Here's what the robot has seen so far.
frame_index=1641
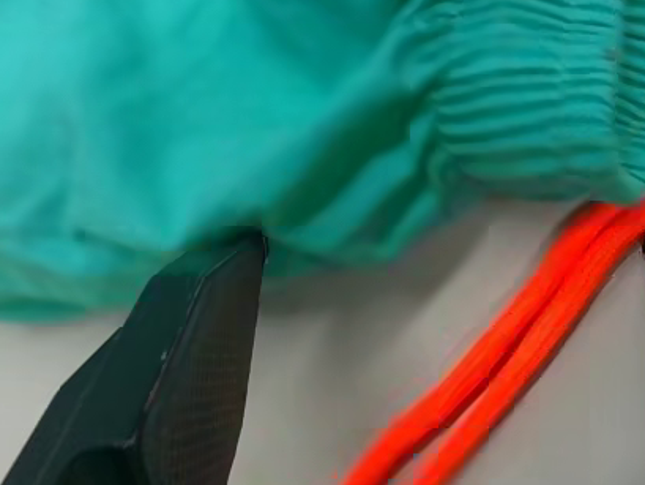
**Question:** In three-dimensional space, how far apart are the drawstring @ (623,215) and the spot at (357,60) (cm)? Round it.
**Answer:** 5 cm or so.

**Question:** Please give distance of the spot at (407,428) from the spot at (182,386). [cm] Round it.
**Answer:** approx 6 cm

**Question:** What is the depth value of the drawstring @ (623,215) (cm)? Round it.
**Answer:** Somewhere near 9 cm.

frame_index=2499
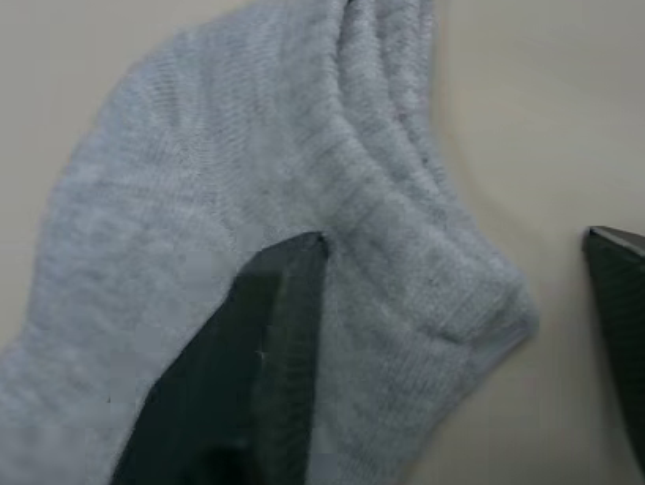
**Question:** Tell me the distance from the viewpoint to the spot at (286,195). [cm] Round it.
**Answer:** It's roughly 10 cm from the lens.

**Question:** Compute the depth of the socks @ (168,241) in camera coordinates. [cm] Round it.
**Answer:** That's 11 cm.

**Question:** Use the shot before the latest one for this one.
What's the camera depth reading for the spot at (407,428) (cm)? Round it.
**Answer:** Its depth is about 11 cm.

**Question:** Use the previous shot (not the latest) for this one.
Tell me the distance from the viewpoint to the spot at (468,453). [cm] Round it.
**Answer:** Maybe 11 cm.

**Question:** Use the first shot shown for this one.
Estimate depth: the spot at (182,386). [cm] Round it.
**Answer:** I'd say 7 cm.

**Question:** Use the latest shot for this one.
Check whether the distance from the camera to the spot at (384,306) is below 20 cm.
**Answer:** yes

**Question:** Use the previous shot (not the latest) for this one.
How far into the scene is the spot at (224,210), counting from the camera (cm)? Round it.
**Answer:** The depth is 9 cm.

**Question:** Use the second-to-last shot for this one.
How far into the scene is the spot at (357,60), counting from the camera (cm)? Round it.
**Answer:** Roughly 8 cm from the viewpoint.

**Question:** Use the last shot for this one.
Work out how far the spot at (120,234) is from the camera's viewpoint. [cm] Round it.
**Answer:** Maybe 11 cm.

